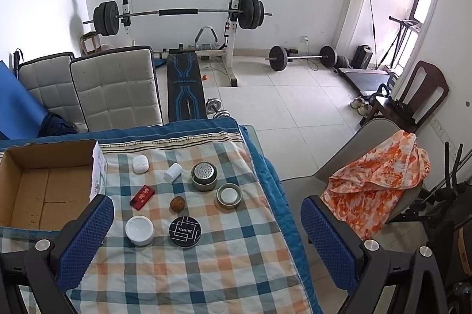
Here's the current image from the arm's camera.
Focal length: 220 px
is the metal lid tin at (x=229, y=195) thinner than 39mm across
nope
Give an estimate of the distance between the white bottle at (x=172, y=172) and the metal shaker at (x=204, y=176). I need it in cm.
around 9.0cm
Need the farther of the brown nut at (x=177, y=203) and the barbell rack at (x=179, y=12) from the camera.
the barbell rack
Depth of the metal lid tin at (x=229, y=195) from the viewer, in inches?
around 22.0in
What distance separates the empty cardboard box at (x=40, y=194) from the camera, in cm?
around 51.4cm
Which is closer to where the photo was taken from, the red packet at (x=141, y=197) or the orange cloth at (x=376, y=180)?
the red packet
